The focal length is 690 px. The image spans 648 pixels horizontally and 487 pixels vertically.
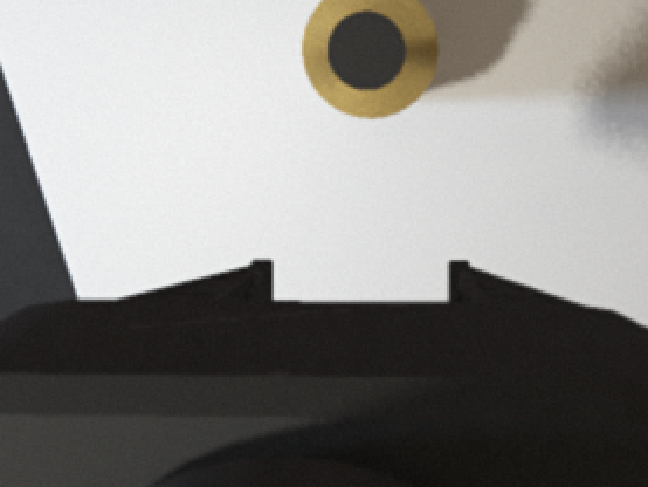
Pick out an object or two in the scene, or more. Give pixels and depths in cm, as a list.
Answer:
- bottle [370,50]: 25.4 cm

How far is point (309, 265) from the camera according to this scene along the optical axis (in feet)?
1.358

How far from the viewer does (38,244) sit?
131.9cm

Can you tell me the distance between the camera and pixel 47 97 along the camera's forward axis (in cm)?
40.2

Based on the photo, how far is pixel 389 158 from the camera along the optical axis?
391 mm

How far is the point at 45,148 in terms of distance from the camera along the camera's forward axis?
16.15 inches

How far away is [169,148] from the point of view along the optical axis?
0.403 metres

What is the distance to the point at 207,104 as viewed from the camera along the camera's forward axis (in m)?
0.393

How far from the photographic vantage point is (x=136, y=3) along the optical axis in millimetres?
382
